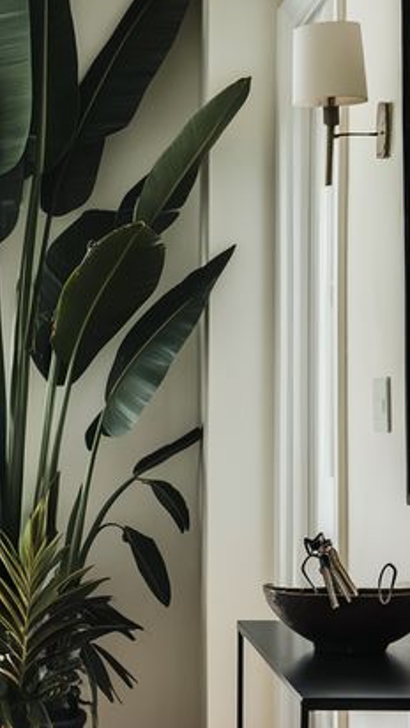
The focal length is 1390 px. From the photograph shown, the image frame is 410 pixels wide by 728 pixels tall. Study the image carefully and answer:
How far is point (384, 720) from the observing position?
3.09 m

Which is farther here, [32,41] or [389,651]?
[32,41]

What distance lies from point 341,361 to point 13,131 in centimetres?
113

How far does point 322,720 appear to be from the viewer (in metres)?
3.82

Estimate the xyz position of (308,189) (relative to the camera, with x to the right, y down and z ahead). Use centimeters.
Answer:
(30, -50, 413)

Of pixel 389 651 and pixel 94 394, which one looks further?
pixel 94 394

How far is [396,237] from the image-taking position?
119 inches

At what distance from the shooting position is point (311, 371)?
13.5 ft

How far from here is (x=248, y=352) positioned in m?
4.21

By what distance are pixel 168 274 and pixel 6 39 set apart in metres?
0.91

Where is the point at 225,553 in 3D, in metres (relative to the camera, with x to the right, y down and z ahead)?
(0.06, 0.57, 4.16)

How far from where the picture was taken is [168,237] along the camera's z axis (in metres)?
4.40

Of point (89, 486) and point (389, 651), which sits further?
point (89, 486)

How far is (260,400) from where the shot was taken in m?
4.21

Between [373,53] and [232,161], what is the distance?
3.36 feet

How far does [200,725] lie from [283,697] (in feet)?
1.14

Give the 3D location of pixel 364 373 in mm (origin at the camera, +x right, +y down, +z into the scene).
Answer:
(375, 24, 3313)

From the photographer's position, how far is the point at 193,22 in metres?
4.47

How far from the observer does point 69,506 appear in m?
4.33

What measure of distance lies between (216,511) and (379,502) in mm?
1071

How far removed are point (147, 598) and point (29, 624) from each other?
28.1 inches
